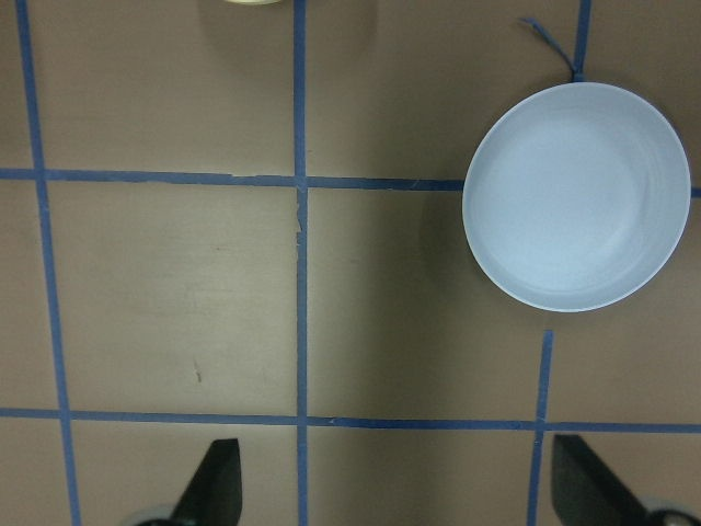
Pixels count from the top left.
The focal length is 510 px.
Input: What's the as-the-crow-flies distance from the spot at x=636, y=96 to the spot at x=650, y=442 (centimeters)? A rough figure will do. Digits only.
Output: 34
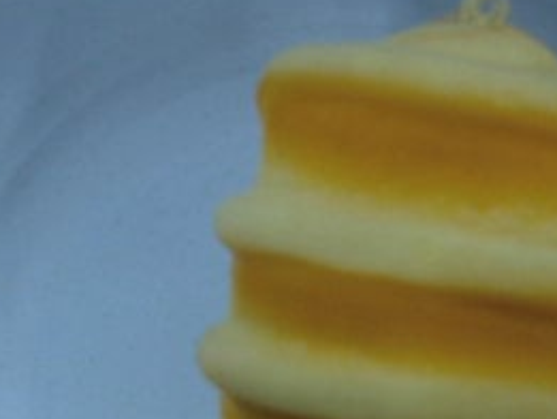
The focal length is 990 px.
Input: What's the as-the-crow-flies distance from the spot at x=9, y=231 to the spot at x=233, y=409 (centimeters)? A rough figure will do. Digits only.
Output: 10
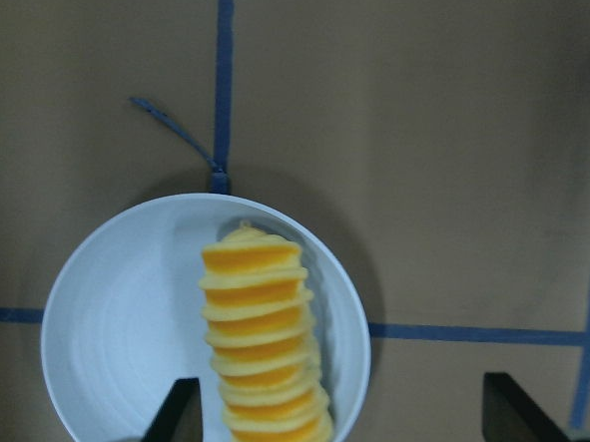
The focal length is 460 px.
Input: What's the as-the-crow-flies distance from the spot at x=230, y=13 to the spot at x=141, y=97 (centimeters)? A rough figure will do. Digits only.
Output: 7
